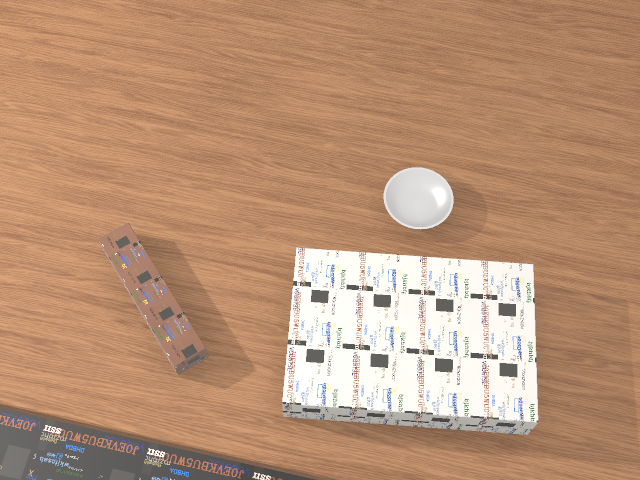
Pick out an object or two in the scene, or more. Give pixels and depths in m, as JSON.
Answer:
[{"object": "bowl", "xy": [418, 198], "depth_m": 1.253}]

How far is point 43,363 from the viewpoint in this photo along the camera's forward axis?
115.0 cm

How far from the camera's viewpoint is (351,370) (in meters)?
1.09

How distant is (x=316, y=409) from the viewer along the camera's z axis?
1081 millimetres

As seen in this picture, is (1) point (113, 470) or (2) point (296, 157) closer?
(2) point (296, 157)

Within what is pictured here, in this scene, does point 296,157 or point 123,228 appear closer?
point 123,228

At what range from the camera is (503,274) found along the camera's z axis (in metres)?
1.14

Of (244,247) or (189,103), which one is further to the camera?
(189,103)

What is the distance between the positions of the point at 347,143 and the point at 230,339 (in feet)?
1.09

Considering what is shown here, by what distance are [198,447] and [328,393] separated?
176mm

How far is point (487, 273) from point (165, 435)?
1.461ft

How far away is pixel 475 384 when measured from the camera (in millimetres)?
1081

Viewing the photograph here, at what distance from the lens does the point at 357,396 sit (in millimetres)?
1073

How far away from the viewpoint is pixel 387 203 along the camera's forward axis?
4.035 feet

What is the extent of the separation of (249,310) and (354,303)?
5.81 inches

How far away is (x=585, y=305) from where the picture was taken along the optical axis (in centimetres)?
119.2

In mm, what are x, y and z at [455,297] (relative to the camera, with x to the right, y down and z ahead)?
(168, 71, 1128)

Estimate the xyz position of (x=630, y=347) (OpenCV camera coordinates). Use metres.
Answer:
(0.398, 0.138, 1.168)
